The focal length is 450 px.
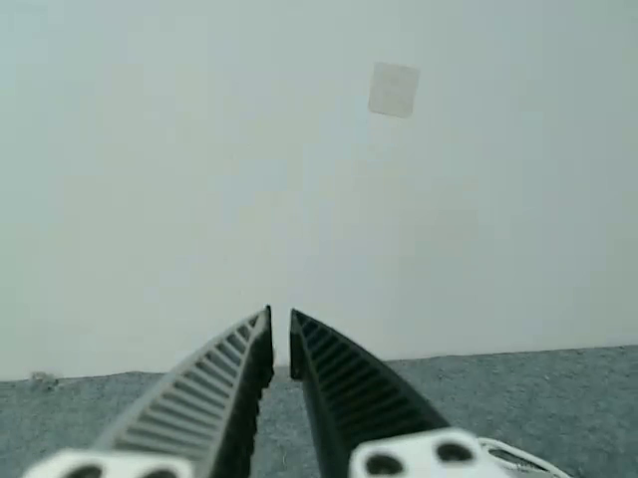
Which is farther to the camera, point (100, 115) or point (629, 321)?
point (629, 321)

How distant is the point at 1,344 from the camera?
562 millimetres

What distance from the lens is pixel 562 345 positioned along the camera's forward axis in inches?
25.60

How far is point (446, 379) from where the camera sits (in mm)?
542

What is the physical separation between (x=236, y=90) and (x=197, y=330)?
306mm

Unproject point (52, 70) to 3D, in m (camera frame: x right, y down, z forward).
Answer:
(-0.292, -0.190, 0.494)

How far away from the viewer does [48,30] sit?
1.584 ft

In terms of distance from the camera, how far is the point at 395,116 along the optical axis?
1.783ft

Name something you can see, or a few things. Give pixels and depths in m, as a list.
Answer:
- pale wall [199,149]: 0.534 m

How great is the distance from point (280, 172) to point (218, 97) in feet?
0.37

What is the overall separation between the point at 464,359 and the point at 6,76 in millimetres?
633

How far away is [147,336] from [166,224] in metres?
0.15

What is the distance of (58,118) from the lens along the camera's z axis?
0.51m

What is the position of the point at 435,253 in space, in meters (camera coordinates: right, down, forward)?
(0.153, 0.013, 0.596)

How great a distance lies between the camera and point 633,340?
66.5cm

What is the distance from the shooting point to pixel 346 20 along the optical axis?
0.51m
